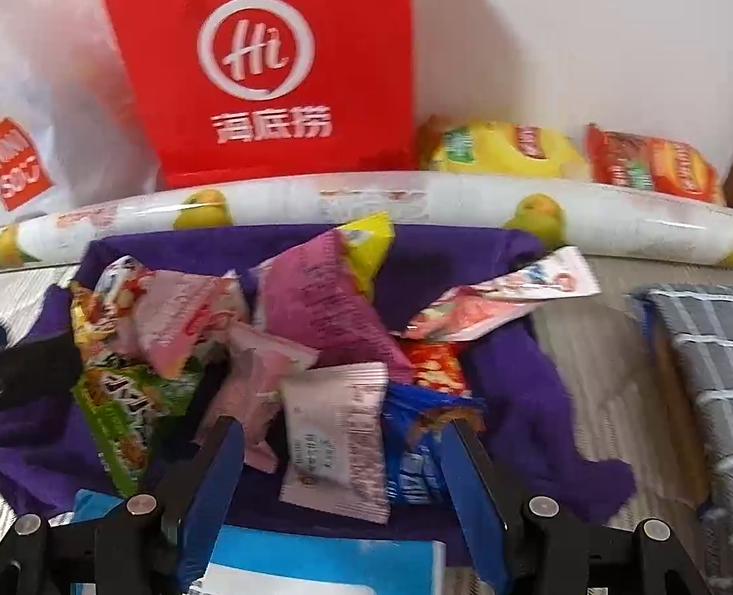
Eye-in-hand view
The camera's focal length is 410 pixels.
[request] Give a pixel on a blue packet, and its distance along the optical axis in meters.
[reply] x=420, y=454, 0.173 m
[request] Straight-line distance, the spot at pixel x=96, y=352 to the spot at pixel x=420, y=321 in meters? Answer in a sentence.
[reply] As the crow flies, the spot at pixel x=96, y=352 to the spot at pixel x=420, y=321 is 0.181 m.
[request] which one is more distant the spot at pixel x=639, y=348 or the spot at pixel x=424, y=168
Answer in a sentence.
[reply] Of the pair the spot at pixel x=639, y=348 and the spot at pixel x=424, y=168, the one farther out is the spot at pixel x=424, y=168.
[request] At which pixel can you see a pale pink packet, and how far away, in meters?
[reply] x=335, y=439, 0.174 m
